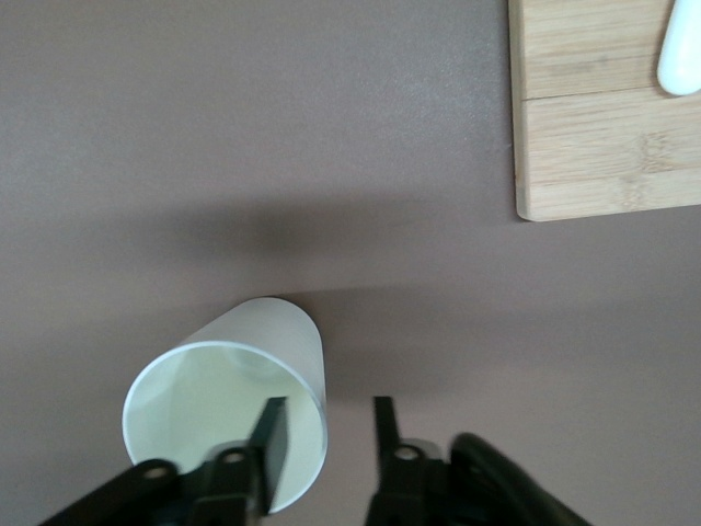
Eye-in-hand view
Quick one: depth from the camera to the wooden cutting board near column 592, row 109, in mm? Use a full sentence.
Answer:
The estimated depth of the wooden cutting board near column 592, row 109 from the camera is 185 millimeters.
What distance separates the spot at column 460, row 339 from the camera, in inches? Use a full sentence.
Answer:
Along the camera's viewing axis, the spot at column 460, row 339 is 9 inches out.
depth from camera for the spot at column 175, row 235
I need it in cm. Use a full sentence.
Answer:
Along the camera's viewing axis, the spot at column 175, row 235 is 22 centimeters out.
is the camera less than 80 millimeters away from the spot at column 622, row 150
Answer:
nope
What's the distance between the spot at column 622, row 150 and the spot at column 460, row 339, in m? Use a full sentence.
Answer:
The real-world distance between the spot at column 622, row 150 and the spot at column 460, row 339 is approximately 0.12 meters.
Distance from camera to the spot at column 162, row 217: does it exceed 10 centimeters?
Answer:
yep
